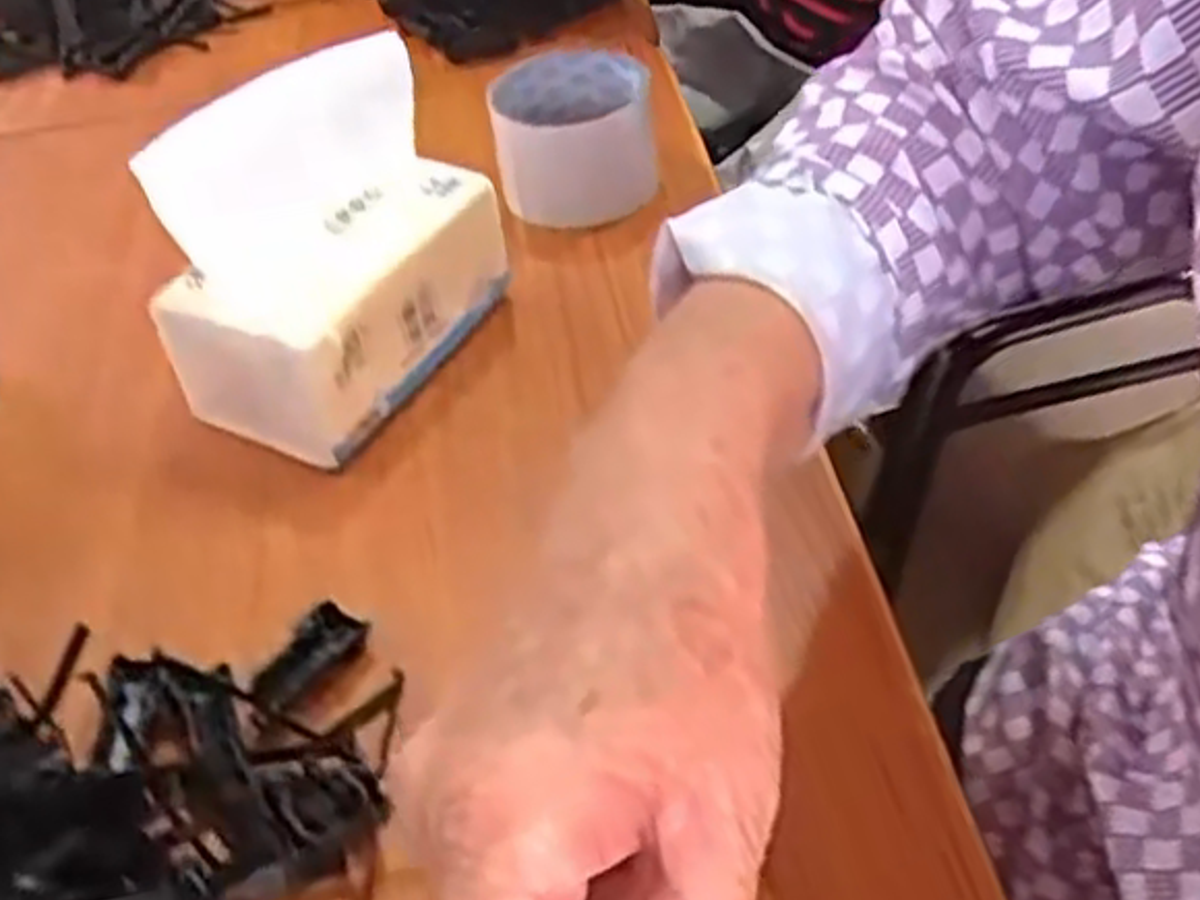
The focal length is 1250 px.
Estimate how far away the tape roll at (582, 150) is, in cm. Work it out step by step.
Edges: (572, 47), (572, 229)
True size ≈ 9.8 cm
Apparent size = 229 - 47 = 182 px
Depth = focal length * true size / apparent size = 1250 * 9.8 / 182 = 67.3 cm
